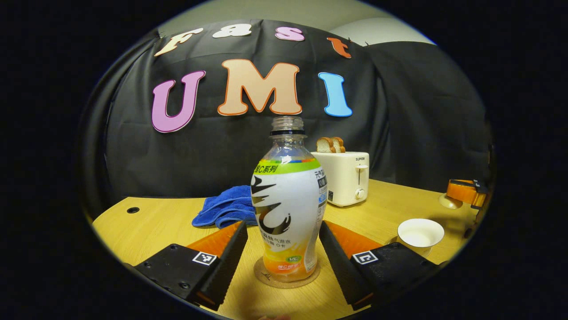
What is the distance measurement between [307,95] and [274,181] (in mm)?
720

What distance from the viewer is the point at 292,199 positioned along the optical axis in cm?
9.2

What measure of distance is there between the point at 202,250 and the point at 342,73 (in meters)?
1.067

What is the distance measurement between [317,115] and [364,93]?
0.445 m

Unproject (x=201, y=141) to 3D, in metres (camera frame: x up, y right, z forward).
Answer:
(0.108, -0.372, 0.551)

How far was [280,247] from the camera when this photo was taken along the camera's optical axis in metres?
0.104

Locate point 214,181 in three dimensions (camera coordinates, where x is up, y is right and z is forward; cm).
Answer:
(-9.8, -32.1, 59.6)

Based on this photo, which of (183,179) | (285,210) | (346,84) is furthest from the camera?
(346,84)

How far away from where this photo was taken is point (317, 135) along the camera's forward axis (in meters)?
0.715

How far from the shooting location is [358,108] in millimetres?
732

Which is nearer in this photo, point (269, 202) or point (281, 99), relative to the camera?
point (269, 202)

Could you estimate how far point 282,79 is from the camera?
602mm

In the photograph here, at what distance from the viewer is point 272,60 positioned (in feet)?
1.866

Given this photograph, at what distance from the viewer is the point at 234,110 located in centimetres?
56.0

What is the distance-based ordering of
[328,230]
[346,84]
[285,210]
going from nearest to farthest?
[285,210] → [328,230] → [346,84]

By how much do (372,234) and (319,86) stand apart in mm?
802

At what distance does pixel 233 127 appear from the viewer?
1.911 ft

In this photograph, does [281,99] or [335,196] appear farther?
[281,99]

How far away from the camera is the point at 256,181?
0.102 meters

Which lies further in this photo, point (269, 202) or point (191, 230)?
point (191, 230)

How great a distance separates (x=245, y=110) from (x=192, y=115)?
0.252 metres

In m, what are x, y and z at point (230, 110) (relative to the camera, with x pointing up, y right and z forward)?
(0.260, -0.240, 0.556)

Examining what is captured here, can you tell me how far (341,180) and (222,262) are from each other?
400 mm
